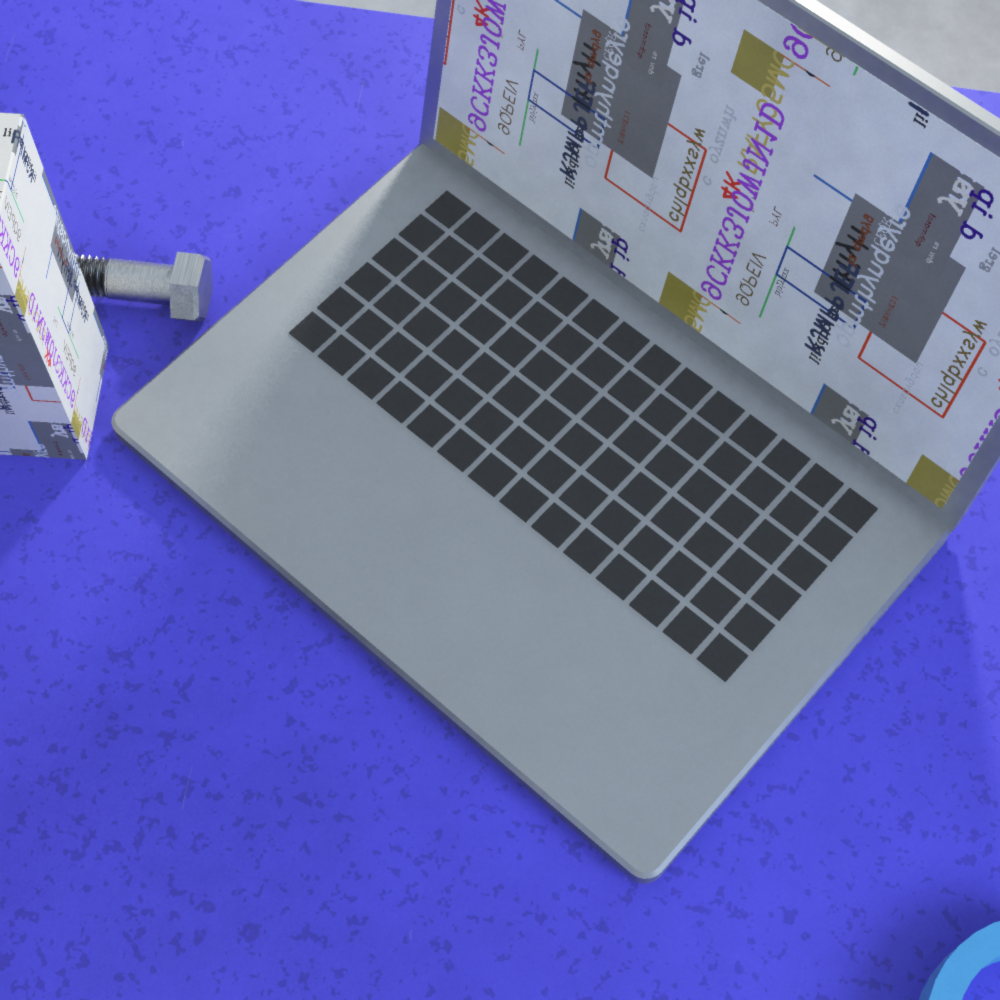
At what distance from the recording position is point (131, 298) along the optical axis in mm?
822

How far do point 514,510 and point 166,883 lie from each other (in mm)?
220

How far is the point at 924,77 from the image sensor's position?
25.29 inches

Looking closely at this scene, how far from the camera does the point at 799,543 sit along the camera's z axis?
0.772m

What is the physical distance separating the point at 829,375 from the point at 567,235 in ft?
0.492

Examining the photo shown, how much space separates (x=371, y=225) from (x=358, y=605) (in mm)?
202

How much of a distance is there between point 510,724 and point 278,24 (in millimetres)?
412

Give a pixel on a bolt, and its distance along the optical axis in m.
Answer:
[154,282], 0.816 m

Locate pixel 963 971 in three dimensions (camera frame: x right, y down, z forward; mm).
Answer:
(181, 185, 677)

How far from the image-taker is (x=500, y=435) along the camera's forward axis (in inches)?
31.29

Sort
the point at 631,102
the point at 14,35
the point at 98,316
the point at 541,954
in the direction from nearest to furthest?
1. the point at 541,954
2. the point at 631,102
3. the point at 98,316
4. the point at 14,35

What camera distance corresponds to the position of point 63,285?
743mm

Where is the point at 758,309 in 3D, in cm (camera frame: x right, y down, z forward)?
(11.6, -8.5, 77.3)

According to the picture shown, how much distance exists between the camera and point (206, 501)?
0.778 m

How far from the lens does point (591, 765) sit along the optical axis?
2.379 feet

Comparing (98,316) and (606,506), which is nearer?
(606,506)

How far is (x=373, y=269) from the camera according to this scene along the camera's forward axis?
0.834m

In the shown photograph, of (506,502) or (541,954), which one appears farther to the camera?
(506,502)
